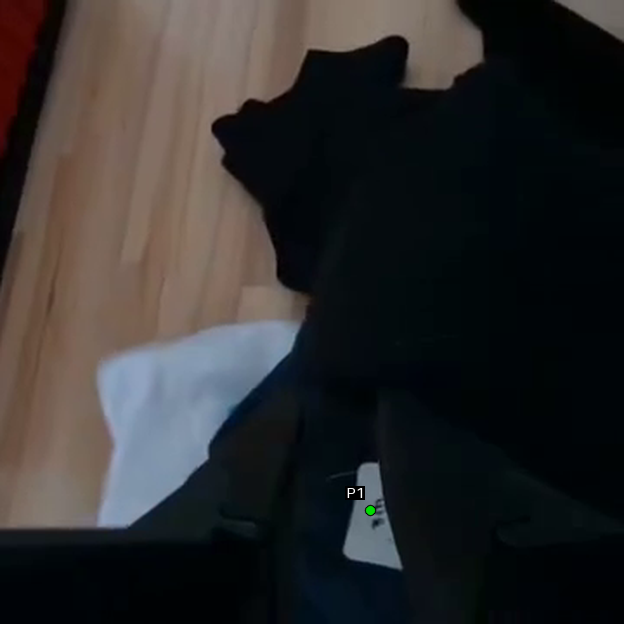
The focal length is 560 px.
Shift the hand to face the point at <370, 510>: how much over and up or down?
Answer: 1.0 inches to the right and 5.1 inches down
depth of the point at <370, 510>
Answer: 11.0 inches
